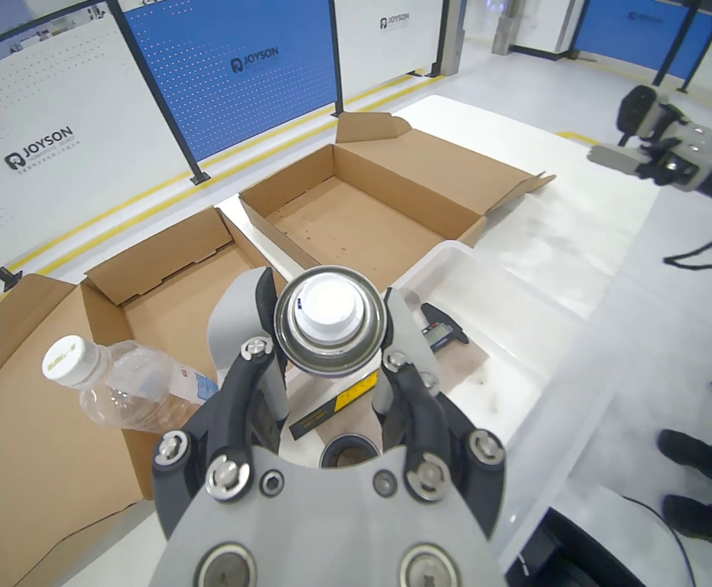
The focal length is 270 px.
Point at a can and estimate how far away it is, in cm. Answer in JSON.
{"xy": [330, 314], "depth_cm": 9.8}
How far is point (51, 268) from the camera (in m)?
1.655
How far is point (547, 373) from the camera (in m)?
0.301
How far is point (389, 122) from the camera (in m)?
0.574
